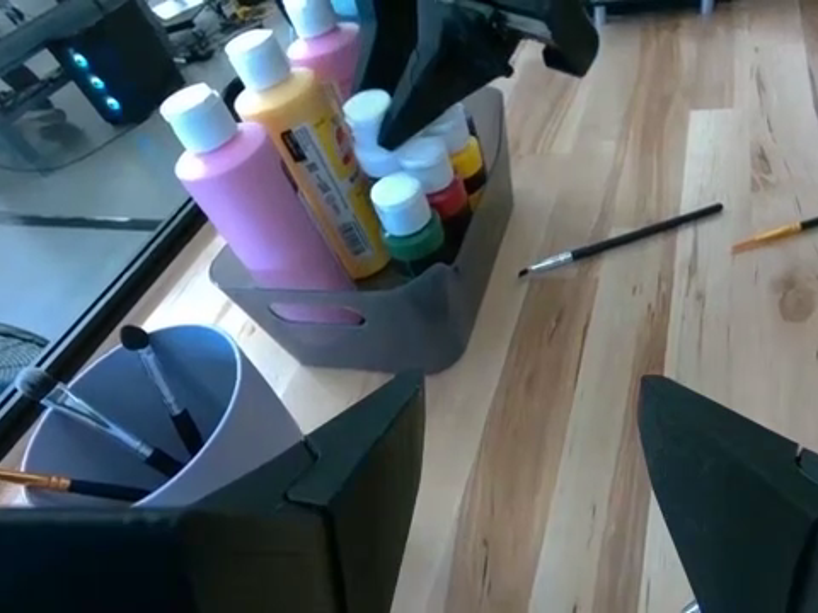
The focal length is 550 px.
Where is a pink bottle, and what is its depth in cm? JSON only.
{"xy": [229, 169], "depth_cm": 26.1}
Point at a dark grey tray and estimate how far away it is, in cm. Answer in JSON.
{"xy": [411, 338], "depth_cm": 29.9}
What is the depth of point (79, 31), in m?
2.805
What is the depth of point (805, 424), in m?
0.256
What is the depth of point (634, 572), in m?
0.231
